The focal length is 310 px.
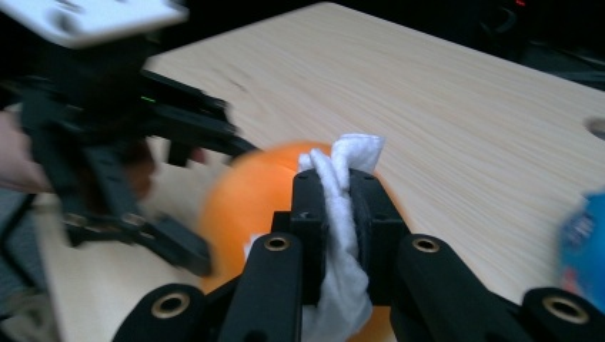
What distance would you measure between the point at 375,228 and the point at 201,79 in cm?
43.7

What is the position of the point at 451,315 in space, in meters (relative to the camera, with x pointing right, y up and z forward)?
(0.023, -0.023, 0.048)

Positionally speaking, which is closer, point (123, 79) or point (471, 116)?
point (123, 79)

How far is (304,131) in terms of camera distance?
1.163 ft

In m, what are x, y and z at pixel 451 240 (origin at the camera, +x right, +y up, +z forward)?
(0.121, -0.056, 0.250)

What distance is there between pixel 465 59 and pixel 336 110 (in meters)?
0.241

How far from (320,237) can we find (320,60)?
445mm

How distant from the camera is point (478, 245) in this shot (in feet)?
0.804

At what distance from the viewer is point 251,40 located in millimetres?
542

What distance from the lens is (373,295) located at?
0.077 metres

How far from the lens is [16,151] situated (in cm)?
17.8

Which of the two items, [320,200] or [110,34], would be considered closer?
[320,200]

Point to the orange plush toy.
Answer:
(246, 207)

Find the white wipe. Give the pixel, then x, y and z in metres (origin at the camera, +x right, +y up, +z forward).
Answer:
[341, 214], at (0.011, -0.012, 0.089)

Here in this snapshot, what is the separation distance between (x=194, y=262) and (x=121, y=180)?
0.054 meters

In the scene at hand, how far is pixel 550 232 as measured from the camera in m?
0.251

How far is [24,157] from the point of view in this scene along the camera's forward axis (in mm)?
175

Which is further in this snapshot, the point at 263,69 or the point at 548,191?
the point at 263,69

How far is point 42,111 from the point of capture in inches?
5.77
